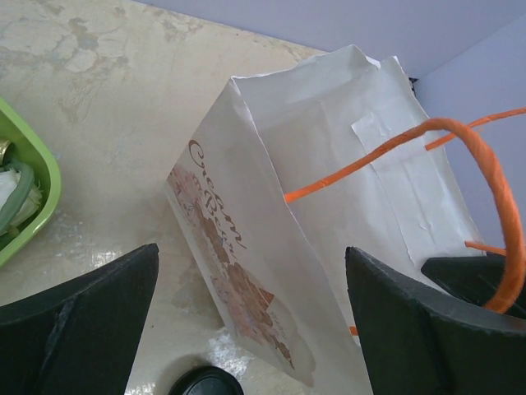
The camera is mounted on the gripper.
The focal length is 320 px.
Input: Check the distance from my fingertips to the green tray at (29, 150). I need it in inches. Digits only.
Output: 11.0
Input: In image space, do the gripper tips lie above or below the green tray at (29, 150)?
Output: below
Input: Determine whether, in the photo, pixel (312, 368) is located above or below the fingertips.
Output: below
